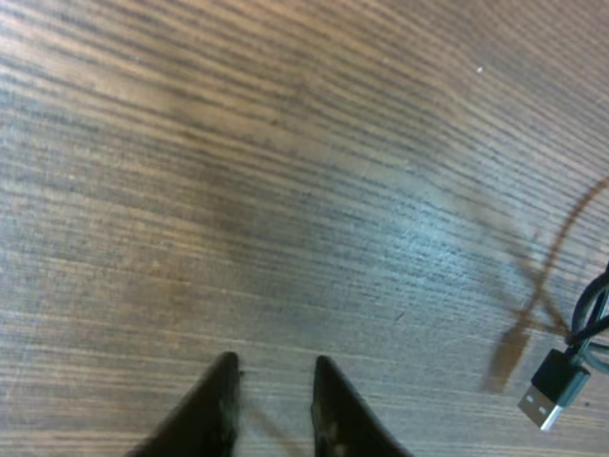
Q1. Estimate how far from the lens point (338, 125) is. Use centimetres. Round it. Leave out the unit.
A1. 11

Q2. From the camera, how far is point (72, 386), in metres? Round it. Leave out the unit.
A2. 0.10

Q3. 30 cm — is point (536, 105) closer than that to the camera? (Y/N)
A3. Y.

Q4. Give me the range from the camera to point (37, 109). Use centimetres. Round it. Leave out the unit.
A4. 8

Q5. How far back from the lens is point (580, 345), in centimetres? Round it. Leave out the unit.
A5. 16

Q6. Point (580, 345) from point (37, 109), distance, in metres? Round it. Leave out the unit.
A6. 0.19

